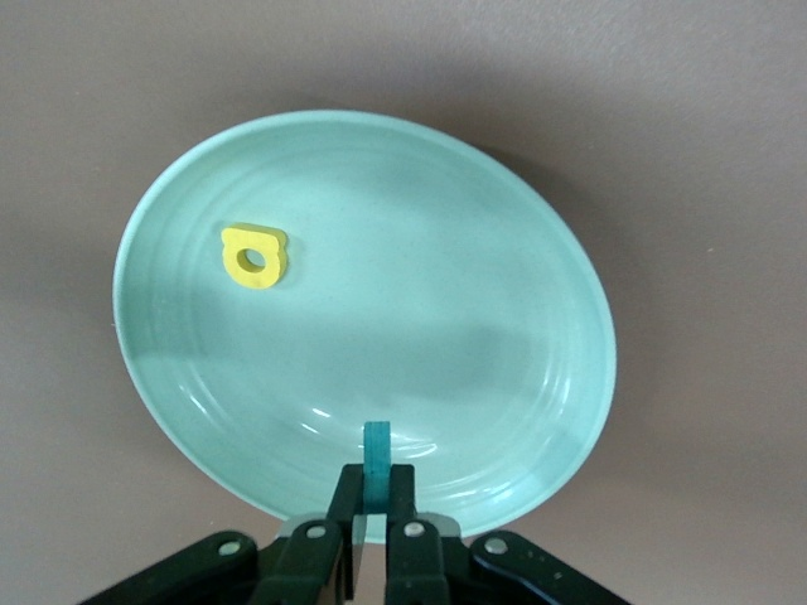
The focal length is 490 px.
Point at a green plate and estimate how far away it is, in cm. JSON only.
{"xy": [530, 366], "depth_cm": 19.9}
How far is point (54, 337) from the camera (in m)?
0.245
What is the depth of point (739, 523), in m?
0.235
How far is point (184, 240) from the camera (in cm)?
18.9
